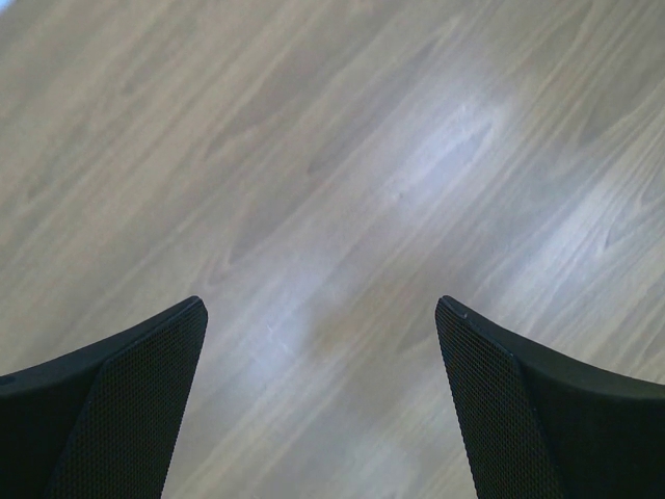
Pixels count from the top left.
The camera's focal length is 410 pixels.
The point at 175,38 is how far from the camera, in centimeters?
That's 34.5 cm.
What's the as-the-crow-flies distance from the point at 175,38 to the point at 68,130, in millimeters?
Looks like 120 mm.
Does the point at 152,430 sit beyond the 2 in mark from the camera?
Yes
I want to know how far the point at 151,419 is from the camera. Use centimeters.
10.6 cm.
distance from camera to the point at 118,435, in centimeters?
Roughly 9.1 cm.
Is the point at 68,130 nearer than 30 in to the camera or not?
Yes
